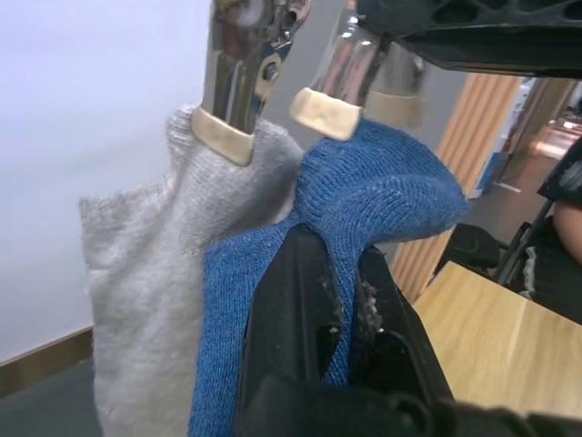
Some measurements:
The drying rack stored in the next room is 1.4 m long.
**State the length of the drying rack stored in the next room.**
1.4 m

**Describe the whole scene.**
Grey and blue knitted fabric items hang from clips with pale tips, and black gripper fingers are at the blue one. Behind them are a pale wall, a slatted wooden panel and a light wooden surface. Part of a person seems to be visible at the right edge.

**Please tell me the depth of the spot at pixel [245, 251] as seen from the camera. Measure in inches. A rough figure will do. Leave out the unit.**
4

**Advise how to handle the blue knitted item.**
Grip it gently and avoid snagging the knit.

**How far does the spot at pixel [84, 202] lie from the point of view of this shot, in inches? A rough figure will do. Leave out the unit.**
5

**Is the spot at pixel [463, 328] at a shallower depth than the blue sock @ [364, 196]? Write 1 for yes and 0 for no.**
0

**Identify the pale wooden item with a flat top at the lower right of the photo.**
It looks like a wooden tabletop.

